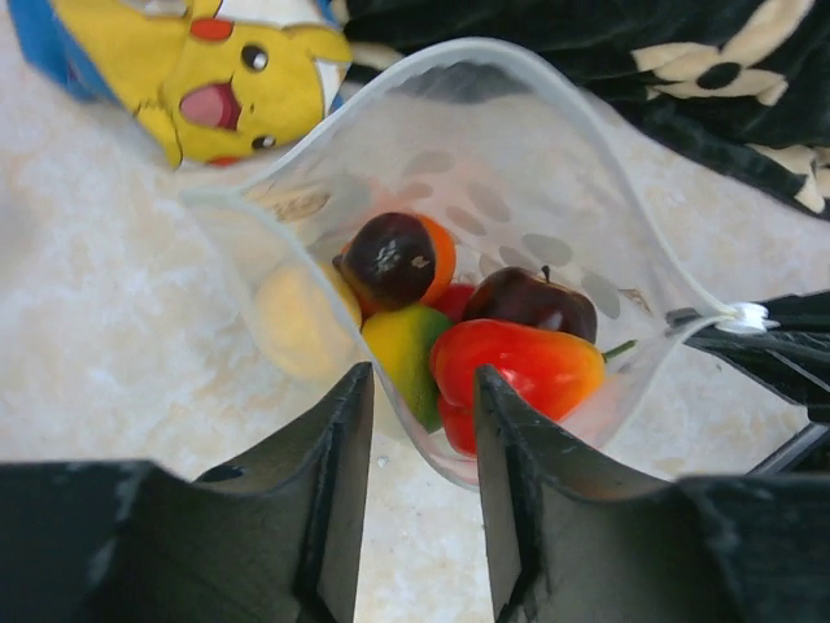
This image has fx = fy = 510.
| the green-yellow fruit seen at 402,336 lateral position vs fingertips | Left 1.2 cm. |
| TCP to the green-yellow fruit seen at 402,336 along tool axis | 8.1 cm. |
